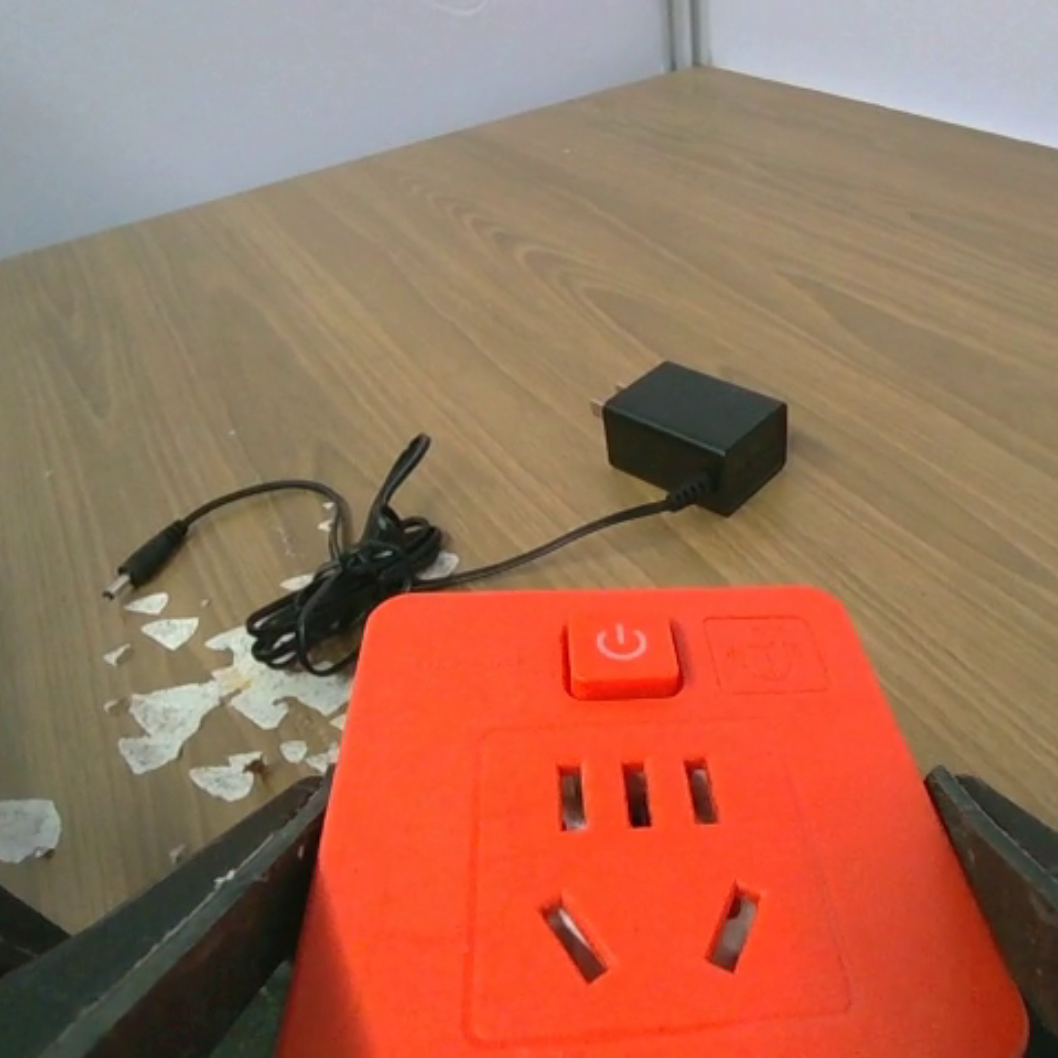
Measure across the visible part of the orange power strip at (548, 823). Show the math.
Actual span ≈ 5.6 cm
Endpoints: (327, 823), (937, 823)
Span in pixels = 937 − 327 = 610 px
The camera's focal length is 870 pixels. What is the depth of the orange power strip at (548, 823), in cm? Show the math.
Depth = focal length × actual span ÷ span in pixels = 870 × 5.6 ÷ 610 = 8.0 cm
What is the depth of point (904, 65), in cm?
56.2
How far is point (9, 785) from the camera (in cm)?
21.3
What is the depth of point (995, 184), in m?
0.449
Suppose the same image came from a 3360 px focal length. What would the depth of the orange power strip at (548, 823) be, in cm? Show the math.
Depth = focal length × actual span ÷ span in pixels = 3360 × 5.6 ÷ 610 = 30.8 cm
